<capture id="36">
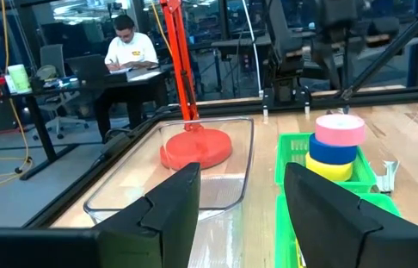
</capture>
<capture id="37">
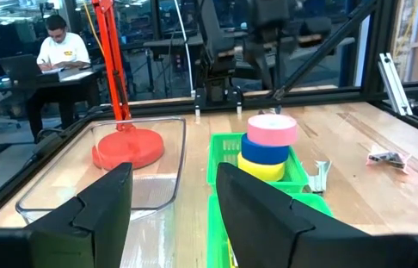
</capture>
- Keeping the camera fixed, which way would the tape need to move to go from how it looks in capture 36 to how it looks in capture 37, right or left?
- left
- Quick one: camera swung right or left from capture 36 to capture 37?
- right
